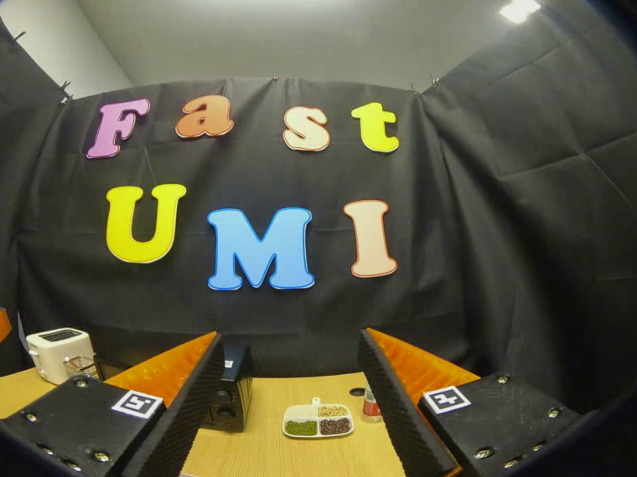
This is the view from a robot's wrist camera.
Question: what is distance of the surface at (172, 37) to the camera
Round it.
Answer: The depth is 143 centimeters.

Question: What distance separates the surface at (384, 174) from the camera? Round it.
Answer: It's 93 centimeters away.

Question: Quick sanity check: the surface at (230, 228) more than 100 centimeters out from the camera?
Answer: No.

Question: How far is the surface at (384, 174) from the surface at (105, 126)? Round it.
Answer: Looks like 116 centimeters.

